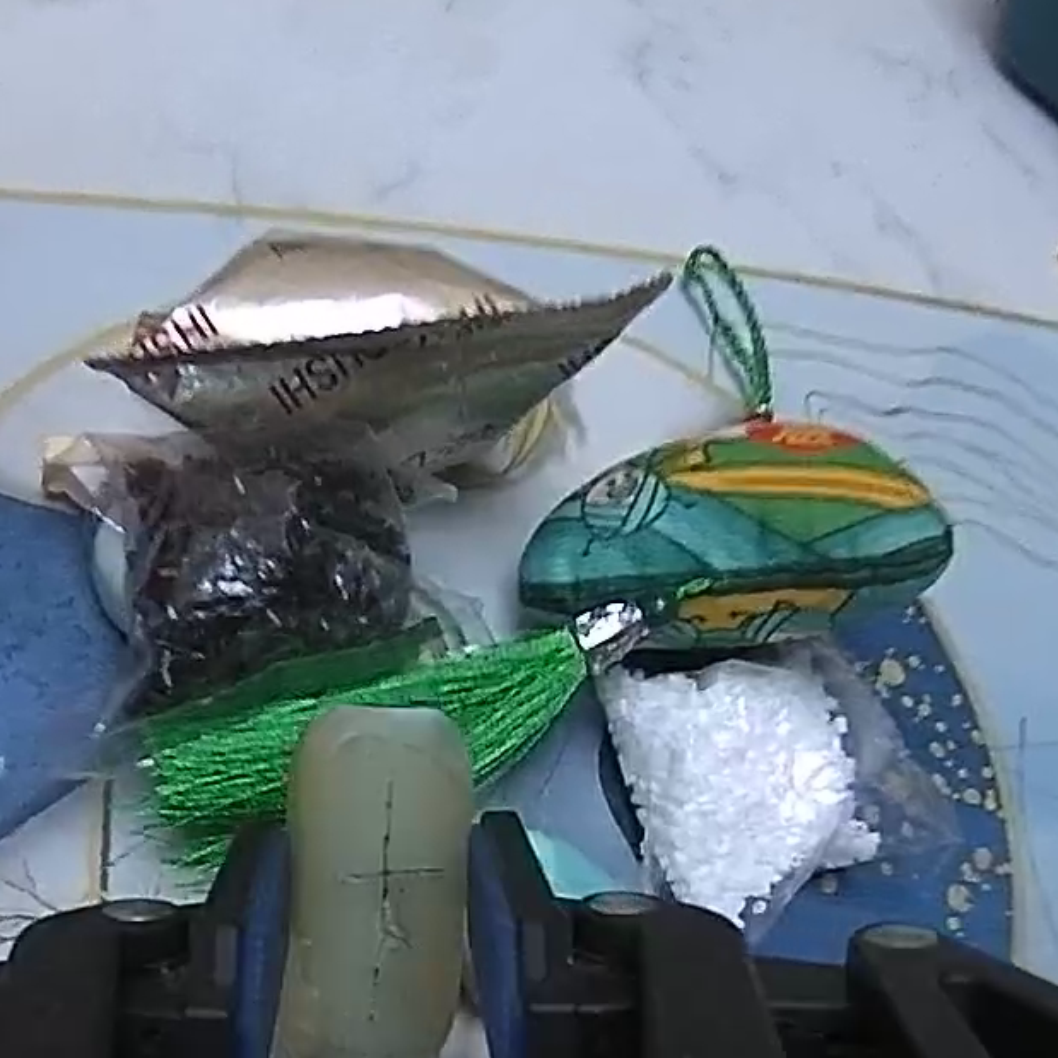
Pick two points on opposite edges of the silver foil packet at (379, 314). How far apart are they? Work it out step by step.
Actual span ≈ 3.8 cm
Edges: (365, 446), (388, 243)
Apparent span = √((388 - 365)² + (446 - 243)²) = 204 px
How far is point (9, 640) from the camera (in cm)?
22.9
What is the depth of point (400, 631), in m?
0.214
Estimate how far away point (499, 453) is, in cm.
26.8
